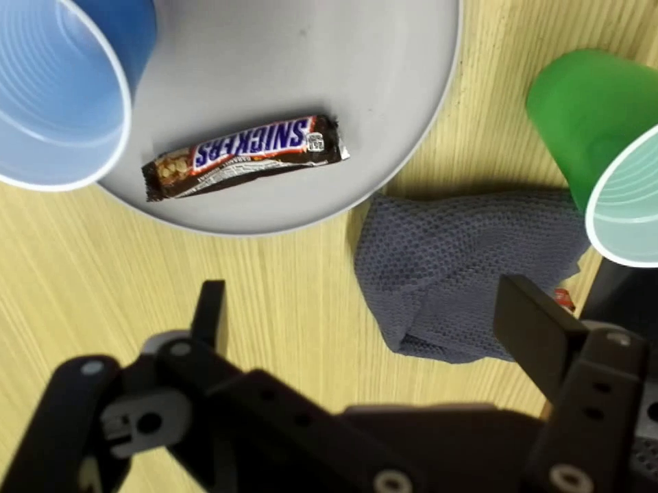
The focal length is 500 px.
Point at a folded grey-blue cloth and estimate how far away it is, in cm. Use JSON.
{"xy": [455, 274], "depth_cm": 36.9}
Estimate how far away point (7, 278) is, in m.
0.43
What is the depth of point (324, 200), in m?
0.37
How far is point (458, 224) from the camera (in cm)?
33.1
